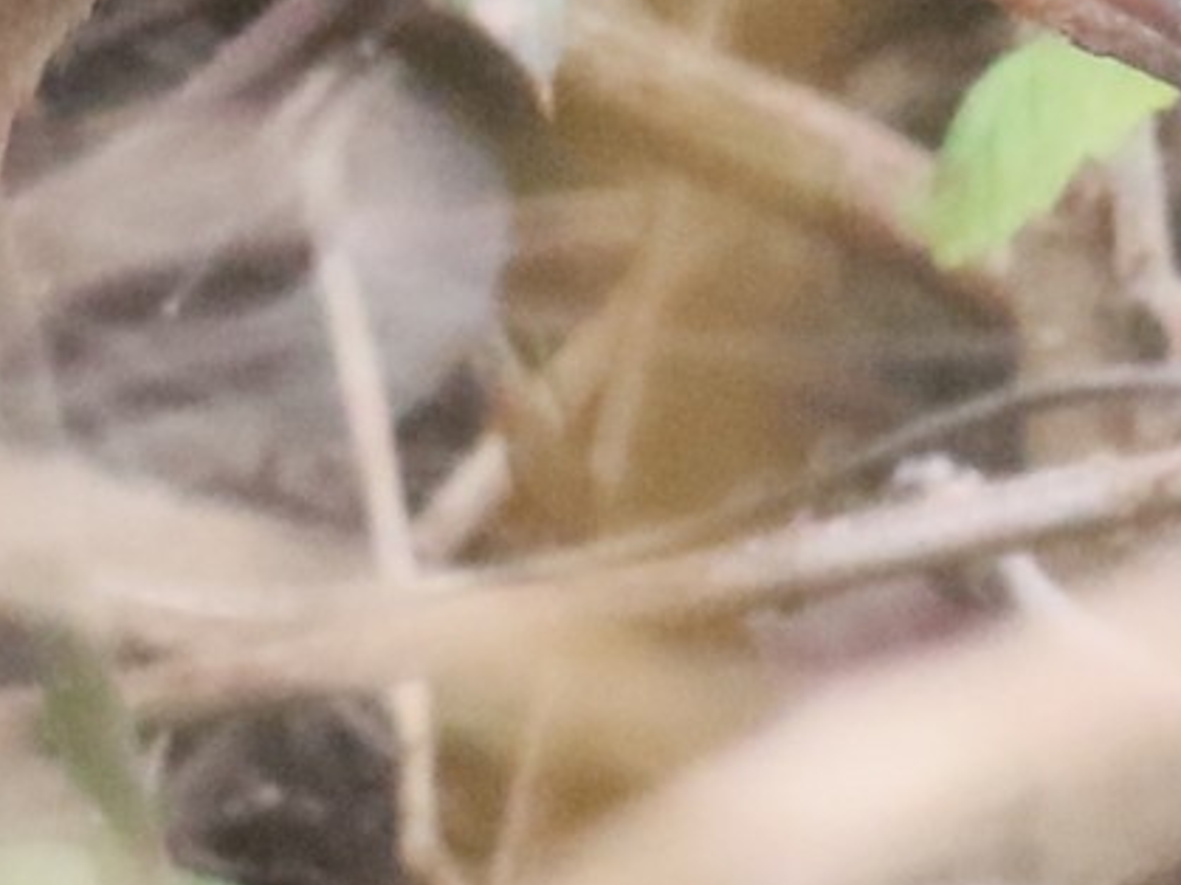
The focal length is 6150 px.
Question: Which is the more faraway one, the spot at pixel (271, 415) or the small green leaflet located at (1027, 142)?
Answer: The spot at pixel (271, 415) is the farther one.

Question: How much larger is the depth of the spot at pixel (255, 390) than that of the spot at pixel (570, 737)?
Answer: The spot at pixel (255, 390) sits 53 mm further back.

Question: camera to the spot at pixel (147, 274) distance pls
Answer: About 341 mm from the camera.

Question: Estimate the distance that separates the small green leaflet located at (1027, 142) and the spot at pixel (271, 415).
Answer: Around 105 mm, point to point.

